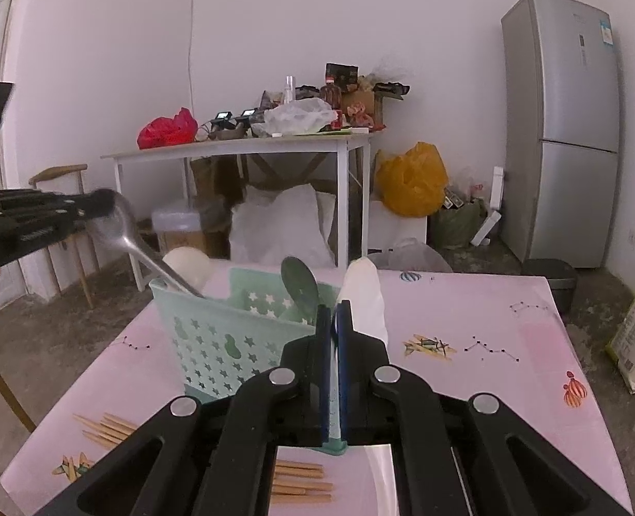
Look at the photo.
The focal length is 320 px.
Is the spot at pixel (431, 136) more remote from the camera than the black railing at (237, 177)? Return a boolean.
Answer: I don't see any black railing in this image.
Please tell me the depth of the mint-green plastic basket as seen from the camera.
Answer: Roughly 0.24 m.
At which pixel can you see a shiny metal spoon, and how far away, in metres?
Answer: (139, 246), 0.24 m
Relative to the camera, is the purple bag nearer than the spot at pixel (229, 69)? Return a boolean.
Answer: I can't see the purple bag here.
Do you have the pink worktop in sight? Return a boolean.
Answer: True
